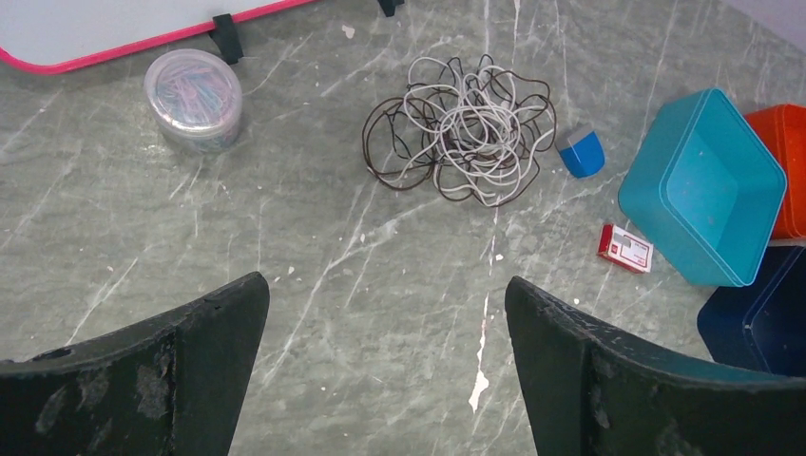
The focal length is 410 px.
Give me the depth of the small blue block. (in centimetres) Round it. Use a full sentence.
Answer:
The z-distance from the camera to the small blue block is 44 cm.
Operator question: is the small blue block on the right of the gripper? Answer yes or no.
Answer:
Yes.
